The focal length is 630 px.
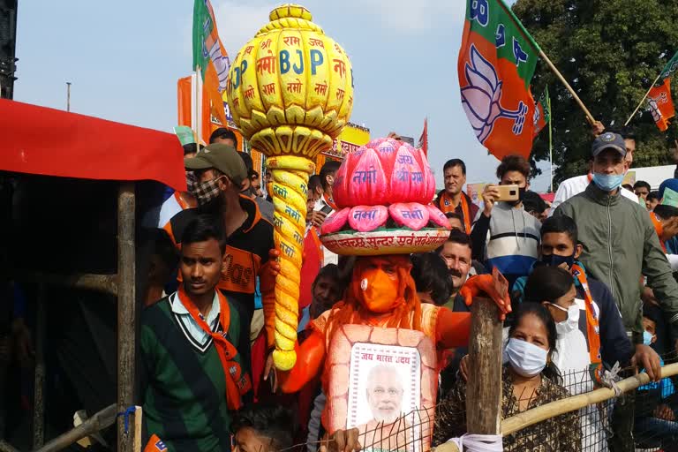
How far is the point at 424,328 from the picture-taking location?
278 centimetres

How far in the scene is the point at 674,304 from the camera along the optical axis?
4.14m

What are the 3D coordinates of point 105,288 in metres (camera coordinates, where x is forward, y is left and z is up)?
(2.47, 0.92, -0.25)

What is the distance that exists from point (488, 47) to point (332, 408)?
414 cm

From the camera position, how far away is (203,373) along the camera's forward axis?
2.91 m

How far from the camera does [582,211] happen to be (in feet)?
14.3

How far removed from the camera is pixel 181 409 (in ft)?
9.37

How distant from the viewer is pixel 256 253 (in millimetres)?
3541

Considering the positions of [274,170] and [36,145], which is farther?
[274,170]

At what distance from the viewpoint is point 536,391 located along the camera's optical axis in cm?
316

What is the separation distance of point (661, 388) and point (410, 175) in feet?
8.43

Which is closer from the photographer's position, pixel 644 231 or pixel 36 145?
pixel 36 145

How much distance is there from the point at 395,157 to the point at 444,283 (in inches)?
39.1

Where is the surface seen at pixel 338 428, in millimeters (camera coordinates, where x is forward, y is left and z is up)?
(2693, 2, -871)

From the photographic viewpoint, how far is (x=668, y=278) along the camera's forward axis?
4266 millimetres

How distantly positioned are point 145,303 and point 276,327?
994 mm

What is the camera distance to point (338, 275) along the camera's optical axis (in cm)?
359

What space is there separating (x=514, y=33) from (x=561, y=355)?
11.0 feet

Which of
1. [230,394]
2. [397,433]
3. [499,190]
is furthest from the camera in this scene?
[499,190]

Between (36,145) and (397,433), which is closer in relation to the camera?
(36,145)

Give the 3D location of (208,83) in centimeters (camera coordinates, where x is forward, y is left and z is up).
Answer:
(741, 154, 169)

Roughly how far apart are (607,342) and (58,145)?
3.10 m

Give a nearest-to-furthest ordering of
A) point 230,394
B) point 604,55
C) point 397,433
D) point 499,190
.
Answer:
1. point 397,433
2. point 230,394
3. point 499,190
4. point 604,55
